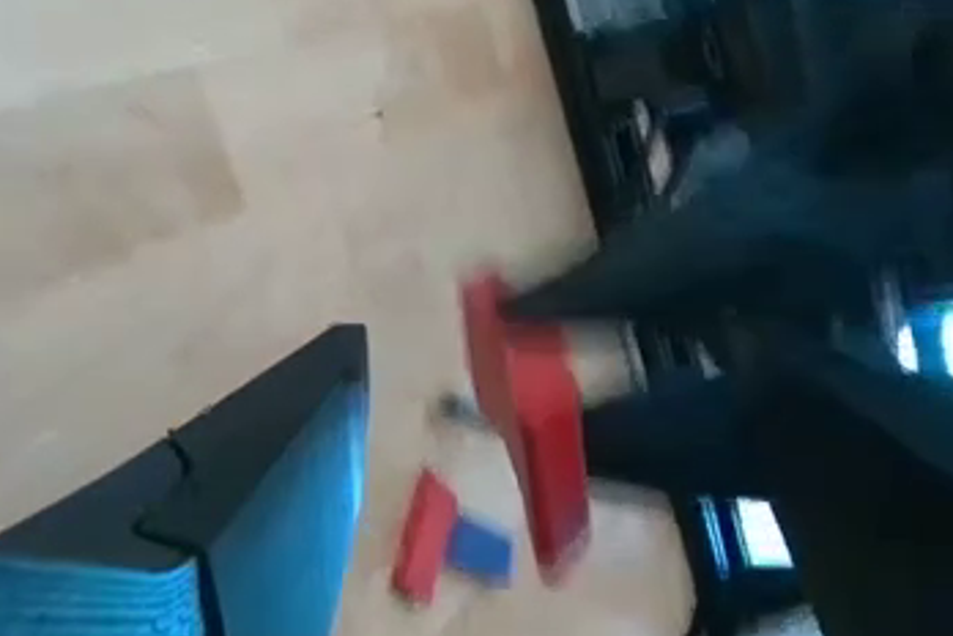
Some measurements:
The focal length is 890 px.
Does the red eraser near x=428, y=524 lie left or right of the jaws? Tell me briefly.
From the hand's current position, the red eraser near x=428, y=524 is to the left.

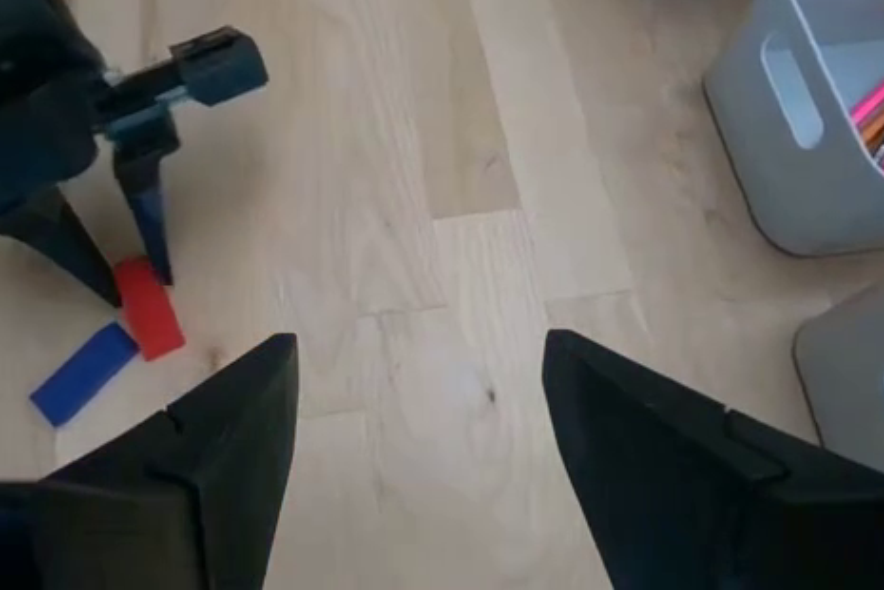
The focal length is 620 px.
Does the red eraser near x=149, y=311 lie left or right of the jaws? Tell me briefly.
From the hand's current position, the red eraser near x=149, y=311 is to the left.

